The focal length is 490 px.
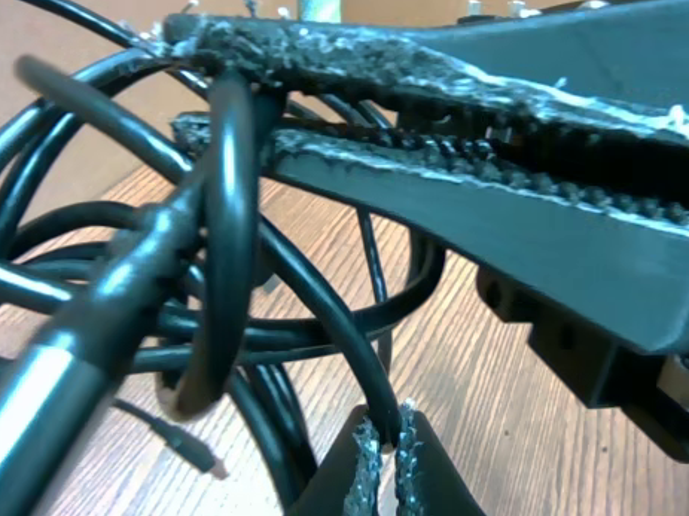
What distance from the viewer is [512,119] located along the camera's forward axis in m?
0.060

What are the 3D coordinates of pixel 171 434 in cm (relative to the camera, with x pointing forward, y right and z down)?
(38.5, -13.1, 13.6)

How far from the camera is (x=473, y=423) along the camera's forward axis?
38.6 centimetres

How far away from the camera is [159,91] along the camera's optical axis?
1.969 ft

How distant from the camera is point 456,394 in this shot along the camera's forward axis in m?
0.404

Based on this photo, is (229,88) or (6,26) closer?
(229,88)

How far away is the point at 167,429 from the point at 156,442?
0.45 inches

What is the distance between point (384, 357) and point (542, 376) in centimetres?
14.2

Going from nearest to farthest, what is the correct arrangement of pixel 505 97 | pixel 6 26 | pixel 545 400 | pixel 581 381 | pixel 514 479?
1. pixel 505 97
2. pixel 581 381
3. pixel 514 479
4. pixel 545 400
5. pixel 6 26

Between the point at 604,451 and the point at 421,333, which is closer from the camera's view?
the point at 604,451

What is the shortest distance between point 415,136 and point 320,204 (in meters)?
0.507

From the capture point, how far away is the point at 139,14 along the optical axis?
0.542 m

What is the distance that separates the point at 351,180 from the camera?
66 millimetres

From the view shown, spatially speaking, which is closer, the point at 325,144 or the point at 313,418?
the point at 325,144

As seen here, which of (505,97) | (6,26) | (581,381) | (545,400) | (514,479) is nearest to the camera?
(505,97)

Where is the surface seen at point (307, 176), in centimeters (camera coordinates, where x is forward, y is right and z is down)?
(6.7, -0.5, -1.1)

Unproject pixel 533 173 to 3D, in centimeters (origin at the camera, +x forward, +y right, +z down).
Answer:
(6.4, 2.6, -1.2)

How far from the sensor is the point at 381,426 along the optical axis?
8.6 cm

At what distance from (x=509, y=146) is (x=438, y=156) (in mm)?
11

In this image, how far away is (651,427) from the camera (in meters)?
0.086

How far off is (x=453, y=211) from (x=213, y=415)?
377mm

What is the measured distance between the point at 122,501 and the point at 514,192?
0.386 m

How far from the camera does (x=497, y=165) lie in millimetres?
65
